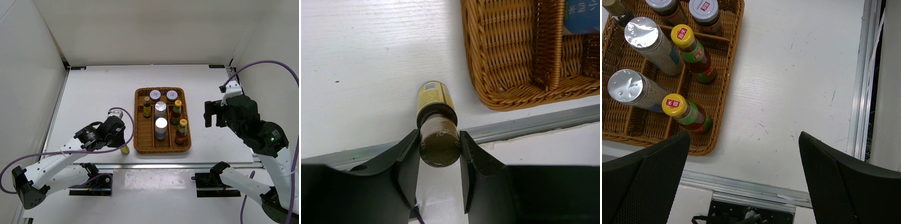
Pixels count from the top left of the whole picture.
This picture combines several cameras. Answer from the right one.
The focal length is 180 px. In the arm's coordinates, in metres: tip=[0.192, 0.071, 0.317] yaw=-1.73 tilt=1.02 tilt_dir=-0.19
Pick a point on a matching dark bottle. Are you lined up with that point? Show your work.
Matching dark bottle: at (615, 11)
Spot straight below the gripper: (742, 138)
Error right in the picture ≈ -0.233 m
Error up in the picture ≈ 0.224 m
Picture right, in the arm's axes = (cos(yaw), sin(yaw)) = (cos(-1.73), sin(-1.73)) = (-0.159, -0.987)
Picture up, in the arm's axes = (-sin(yaw), cos(yaw)) = (0.987, -0.159)
Move = error right × picture right + error up × picture up = -0.233 × (-0.159, -0.987) + 0.224 × (0.987, -0.159) = (0.258, 0.194) m
New position = tip + move = (0.192, 0.071) + (0.258, 0.194) = (0.450, 0.265) m
Distance to move = √(0.258² + 0.194²) = 0.323 m
Lined up (within 0.02 m)? 0.323 ≥ 0.02, so no
